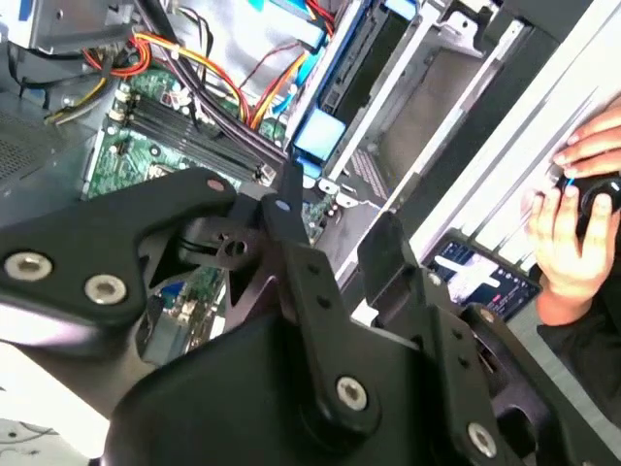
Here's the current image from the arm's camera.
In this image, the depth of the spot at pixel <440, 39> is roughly 26.5 cm.
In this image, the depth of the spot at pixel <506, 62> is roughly 20.4 cm.
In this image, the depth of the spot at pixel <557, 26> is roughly 19.5 cm.
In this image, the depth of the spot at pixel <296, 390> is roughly 6.8 cm.
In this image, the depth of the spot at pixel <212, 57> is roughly 35.8 cm.
